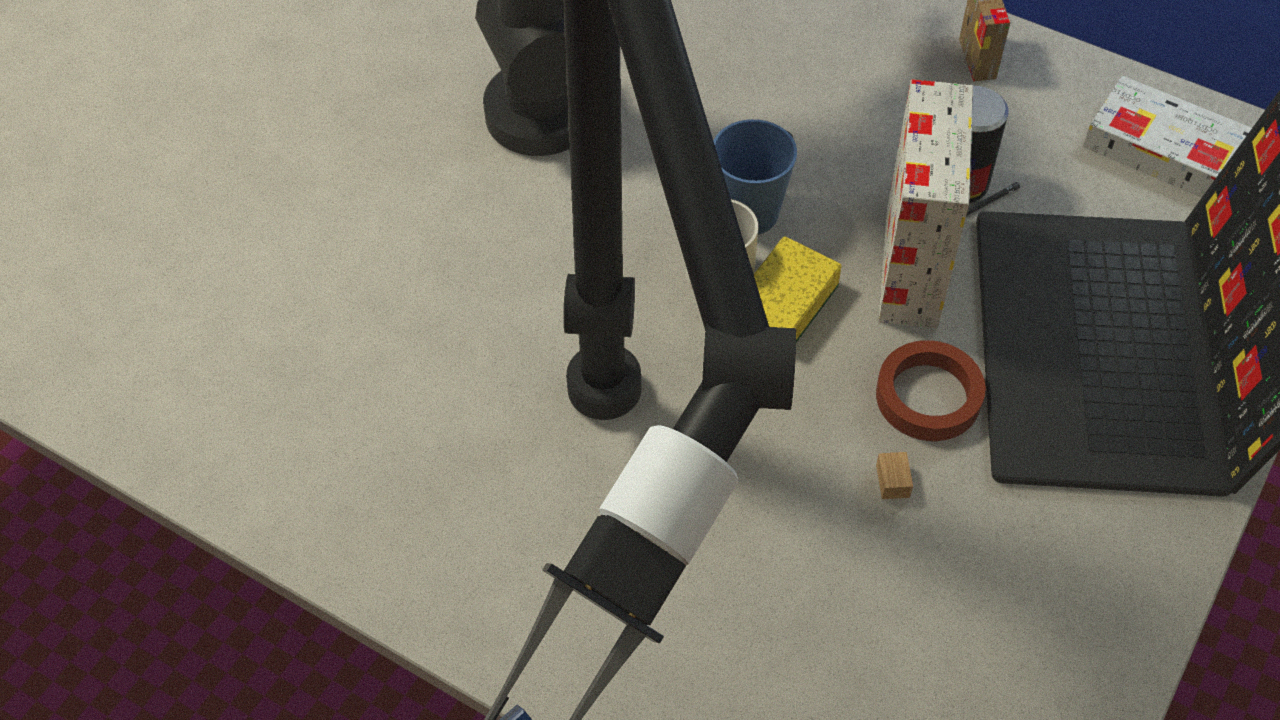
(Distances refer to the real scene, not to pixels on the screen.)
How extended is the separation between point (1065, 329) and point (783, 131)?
0.355 metres

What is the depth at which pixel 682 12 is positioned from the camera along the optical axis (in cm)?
185.5

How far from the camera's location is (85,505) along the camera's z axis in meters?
2.425

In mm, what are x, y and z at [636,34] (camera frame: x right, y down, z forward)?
(-2, -224, 1052)

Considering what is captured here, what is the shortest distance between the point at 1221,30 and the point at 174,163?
125.0cm

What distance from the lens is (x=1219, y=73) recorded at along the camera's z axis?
6.252 feet

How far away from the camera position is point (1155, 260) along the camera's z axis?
1613 mm

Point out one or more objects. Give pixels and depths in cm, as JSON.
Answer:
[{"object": "cup", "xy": [757, 161], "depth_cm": 165.4}]

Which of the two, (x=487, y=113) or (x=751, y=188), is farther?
(x=487, y=113)

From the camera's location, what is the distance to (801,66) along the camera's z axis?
180.1 cm

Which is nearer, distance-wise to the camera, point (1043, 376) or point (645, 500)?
point (645, 500)

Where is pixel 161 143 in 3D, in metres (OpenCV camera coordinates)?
(-0.545, -0.247, 1.744)

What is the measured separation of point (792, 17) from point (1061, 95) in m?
0.331

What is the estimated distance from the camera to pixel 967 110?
1.486 m

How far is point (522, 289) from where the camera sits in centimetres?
161.9

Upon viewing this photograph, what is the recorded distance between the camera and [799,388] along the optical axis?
1543 millimetres

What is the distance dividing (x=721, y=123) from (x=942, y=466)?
499mm

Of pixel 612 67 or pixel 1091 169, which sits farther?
pixel 1091 169
